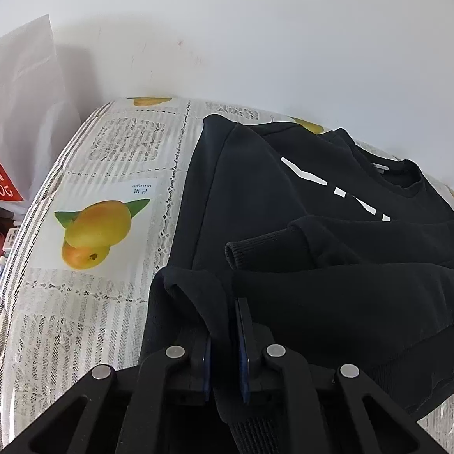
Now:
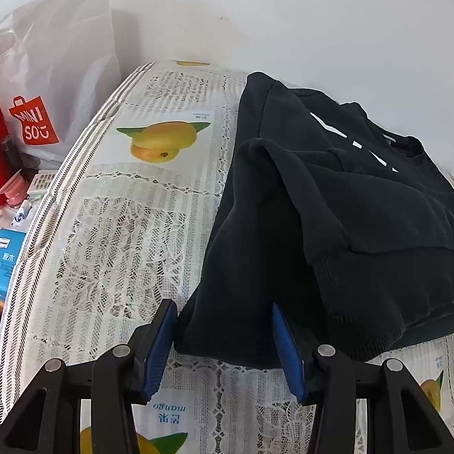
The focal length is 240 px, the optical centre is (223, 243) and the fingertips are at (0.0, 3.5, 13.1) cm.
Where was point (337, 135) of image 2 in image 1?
[314, 184]
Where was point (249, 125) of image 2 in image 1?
[195, 197]
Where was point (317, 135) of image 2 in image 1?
[284, 197]
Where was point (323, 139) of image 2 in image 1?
[292, 201]
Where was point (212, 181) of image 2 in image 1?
[148, 283]
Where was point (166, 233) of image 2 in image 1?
[98, 354]
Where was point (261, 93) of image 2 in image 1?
[216, 145]
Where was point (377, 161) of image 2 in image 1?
[364, 210]
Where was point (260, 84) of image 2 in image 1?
[216, 131]
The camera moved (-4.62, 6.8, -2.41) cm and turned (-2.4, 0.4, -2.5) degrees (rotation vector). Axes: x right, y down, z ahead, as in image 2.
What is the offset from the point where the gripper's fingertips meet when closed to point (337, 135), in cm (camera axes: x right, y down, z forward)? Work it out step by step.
Match in image 1: (314, 184)
Lens distortion: too large to triangulate
Depth by eye ≈ 24.5 cm
Right of the camera ≈ 13.7 cm
Down from the camera ≈ -13.0 cm
Offset = (right, down, depth) - fingertips = (13.7, -13.0, 24.5) - (0.0, 3.5, 13.1) = (13.7, -16.5, 11.4) cm
Between the fingers? no
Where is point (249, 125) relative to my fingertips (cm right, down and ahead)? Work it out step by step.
Match in image 1: (195, 197)
Lens distortion: too large to triangulate
Depth by eye ≈ 19.8 cm
Right of the camera ≈ 2.3 cm
Down from the camera ≈ -10.7 cm
Offset = (right, down, depth) - fingertips = (2.3, -10.7, 19.8) - (0.0, 3.5, 13.1) = (2.3, -14.2, 6.7) cm
Between the fingers? no
